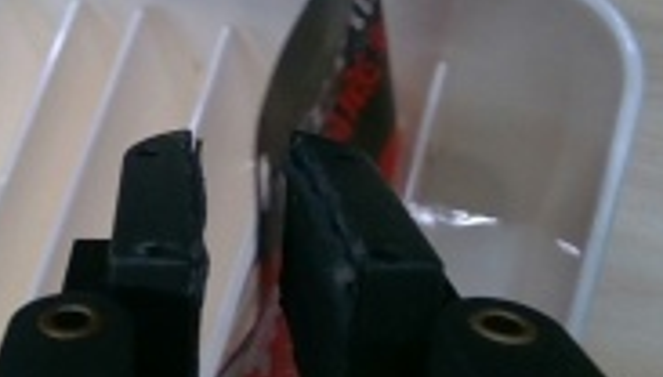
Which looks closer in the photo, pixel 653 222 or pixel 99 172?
pixel 99 172

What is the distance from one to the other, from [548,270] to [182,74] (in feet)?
0.389

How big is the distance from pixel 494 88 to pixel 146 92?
94mm

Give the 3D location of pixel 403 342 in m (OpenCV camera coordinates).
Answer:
(0.006, 0.014, 0.076)

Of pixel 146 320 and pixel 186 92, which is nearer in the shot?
pixel 146 320

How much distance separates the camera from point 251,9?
20.3cm

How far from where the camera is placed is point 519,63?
0.640 ft

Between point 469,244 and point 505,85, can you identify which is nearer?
point 505,85

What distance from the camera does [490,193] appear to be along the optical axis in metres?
0.248

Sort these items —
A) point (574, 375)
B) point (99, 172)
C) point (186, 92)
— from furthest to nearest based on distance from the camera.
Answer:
point (186, 92) > point (99, 172) > point (574, 375)

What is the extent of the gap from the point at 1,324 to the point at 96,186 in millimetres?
47

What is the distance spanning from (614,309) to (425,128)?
82 millimetres

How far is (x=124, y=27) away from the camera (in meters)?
0.224

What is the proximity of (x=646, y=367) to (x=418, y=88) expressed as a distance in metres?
0.097

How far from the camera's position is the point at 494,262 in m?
0.245

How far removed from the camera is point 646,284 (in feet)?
0.784

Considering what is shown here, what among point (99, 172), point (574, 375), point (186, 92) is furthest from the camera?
point (186, 92)

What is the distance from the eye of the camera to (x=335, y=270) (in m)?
0.077

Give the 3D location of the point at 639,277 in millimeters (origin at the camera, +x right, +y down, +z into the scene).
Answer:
(82, 24, 239)

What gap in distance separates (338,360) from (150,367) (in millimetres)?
18

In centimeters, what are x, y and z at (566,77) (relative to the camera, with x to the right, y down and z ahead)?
(5.1, -2.5, 18.8)

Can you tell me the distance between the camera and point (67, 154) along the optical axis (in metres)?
0.218

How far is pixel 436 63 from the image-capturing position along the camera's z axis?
20.2 centimetres
